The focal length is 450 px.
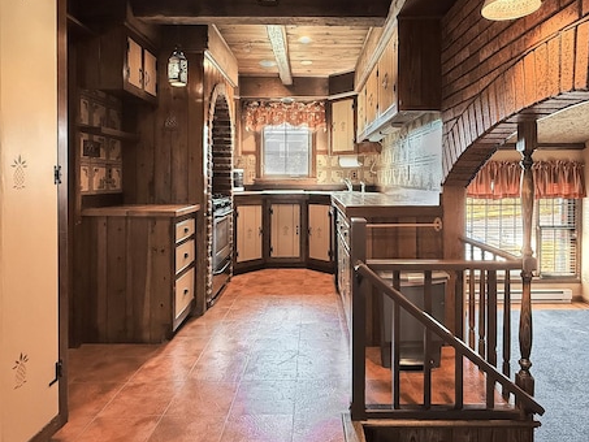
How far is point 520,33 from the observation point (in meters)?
1.88

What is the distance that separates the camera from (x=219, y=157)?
5.42m

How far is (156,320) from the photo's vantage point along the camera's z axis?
136 inches

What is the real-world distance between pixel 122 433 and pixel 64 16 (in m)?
1.96

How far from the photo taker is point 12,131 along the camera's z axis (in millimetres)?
1768

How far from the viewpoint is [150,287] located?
3467mm

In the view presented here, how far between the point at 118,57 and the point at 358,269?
228 cm

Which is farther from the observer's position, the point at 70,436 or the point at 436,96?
the point at 436,96

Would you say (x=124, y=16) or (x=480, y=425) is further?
(x=124, y=16)

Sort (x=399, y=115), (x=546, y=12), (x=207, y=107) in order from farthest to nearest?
(x=207, y=107) > (x=399, y=115) > (x=546, y=12)

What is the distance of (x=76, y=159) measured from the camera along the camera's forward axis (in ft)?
10.6

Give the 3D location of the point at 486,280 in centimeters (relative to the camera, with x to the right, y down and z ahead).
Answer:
(114, 35, 260)

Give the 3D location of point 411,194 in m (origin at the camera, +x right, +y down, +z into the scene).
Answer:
(1.10, -0.25, 4.09)

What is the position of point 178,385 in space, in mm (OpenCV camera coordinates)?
(-659, 945, 2732)

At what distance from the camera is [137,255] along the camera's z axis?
3.43m

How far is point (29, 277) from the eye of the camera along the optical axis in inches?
75.4

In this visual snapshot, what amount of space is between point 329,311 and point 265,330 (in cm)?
74

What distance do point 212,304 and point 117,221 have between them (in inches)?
54.1

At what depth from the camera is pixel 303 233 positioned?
6.10 meters

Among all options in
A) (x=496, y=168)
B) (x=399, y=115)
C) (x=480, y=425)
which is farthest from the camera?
(x=496, y=168)

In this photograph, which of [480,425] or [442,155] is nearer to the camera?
[480,425]

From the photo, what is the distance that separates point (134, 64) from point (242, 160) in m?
3.41

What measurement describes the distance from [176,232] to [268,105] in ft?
11.8
